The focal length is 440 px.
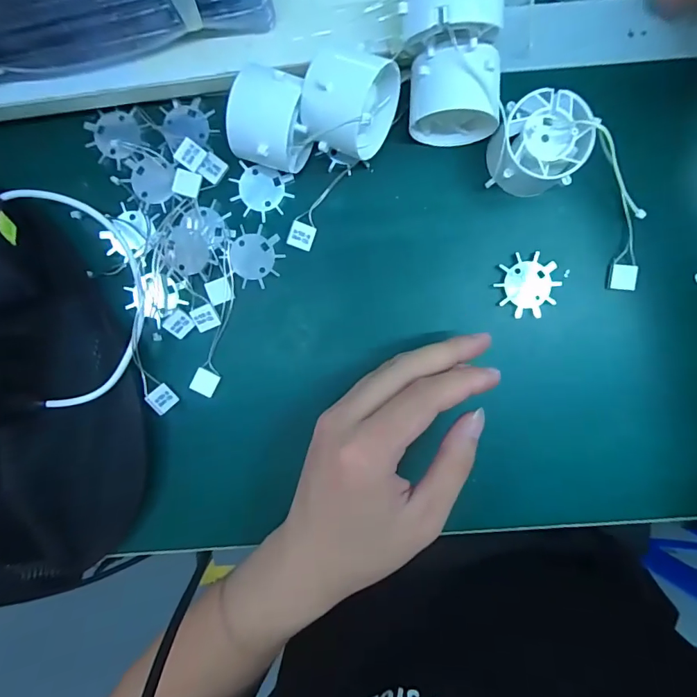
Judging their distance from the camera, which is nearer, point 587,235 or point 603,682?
point 587,235

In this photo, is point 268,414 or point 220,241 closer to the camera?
point 220,241

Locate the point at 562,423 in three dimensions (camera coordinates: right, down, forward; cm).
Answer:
(14.3, 4.9, 29.0)

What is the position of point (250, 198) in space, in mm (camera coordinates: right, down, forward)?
(-62, -96, 276)

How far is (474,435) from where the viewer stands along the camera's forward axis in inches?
9.08

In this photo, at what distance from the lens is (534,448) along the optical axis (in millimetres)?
292

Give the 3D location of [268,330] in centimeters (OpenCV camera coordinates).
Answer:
(-5.3, -1.2, 29.0)

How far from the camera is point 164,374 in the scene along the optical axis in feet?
0.936

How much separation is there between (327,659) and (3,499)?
0.268 meters

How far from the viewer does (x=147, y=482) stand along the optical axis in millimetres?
284

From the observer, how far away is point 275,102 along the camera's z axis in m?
0.229

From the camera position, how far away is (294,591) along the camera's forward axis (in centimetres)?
23.2

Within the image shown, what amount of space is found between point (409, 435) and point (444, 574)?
10.22 inches

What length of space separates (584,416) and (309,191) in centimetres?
23.3

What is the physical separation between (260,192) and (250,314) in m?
0.078

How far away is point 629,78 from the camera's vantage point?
268 mm

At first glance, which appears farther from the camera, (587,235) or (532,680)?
(532,680)

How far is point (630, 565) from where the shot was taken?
36.5cm

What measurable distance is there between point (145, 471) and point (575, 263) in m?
0.309

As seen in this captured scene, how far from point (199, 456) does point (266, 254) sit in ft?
0.474

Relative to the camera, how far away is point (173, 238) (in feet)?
0.903
